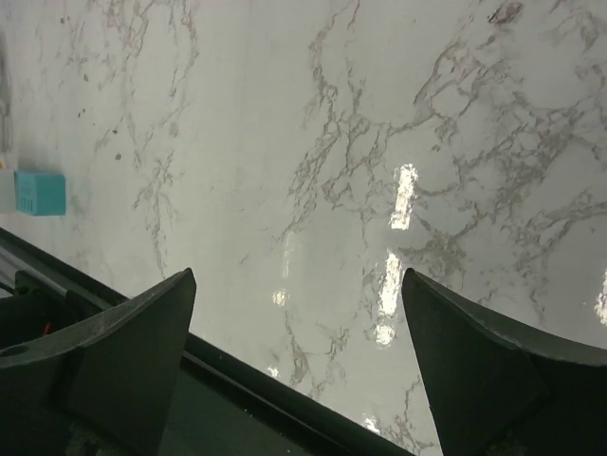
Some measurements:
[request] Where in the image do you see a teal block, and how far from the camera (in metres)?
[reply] column 40, row 193, 0.421m
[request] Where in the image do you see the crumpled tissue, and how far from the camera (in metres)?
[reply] This photo doesn't show any crumpled tissue.
